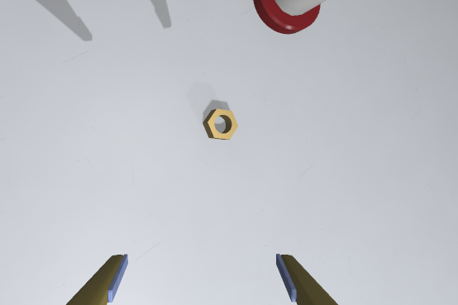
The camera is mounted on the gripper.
the nut located at (227, 120) left/right of gripper - right
Wrist-cam up/down from the gripper's centerline toward the nut located at (227, 120) - up
point (250, 30) lateral position vs fingertips - right by 61 mm
point (363, 161) left-right relation to gripper - right
Gripper-view vertical move to point (250, 30) - up
